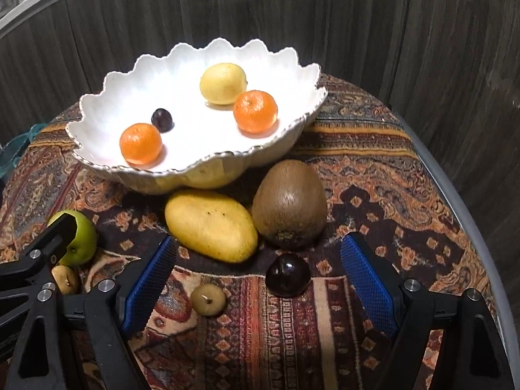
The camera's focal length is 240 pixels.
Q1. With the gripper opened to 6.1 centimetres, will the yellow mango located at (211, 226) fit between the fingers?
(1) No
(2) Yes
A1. 2

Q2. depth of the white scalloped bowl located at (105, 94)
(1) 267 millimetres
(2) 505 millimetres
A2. 1

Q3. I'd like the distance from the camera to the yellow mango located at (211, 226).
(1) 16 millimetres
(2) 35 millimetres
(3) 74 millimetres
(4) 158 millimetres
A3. 4

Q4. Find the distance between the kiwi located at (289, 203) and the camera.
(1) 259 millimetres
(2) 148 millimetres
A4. 2

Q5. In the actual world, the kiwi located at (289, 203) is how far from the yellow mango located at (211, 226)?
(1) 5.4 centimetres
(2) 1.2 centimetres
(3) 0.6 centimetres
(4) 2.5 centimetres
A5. 1

